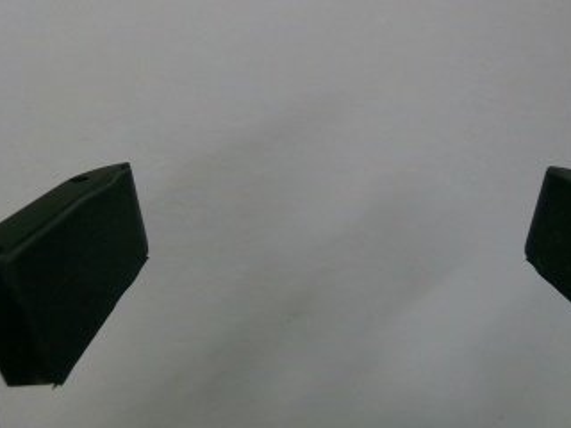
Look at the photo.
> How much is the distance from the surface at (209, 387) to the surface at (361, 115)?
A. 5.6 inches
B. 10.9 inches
A
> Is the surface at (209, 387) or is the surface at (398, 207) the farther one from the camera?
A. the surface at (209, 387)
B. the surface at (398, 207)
B
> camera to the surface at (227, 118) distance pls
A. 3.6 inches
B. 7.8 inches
B
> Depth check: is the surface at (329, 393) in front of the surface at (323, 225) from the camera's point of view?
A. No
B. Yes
B
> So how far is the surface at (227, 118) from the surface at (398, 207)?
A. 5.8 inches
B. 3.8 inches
B
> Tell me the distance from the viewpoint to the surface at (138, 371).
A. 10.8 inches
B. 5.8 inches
B
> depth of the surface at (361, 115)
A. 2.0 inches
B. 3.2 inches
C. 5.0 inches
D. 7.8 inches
D
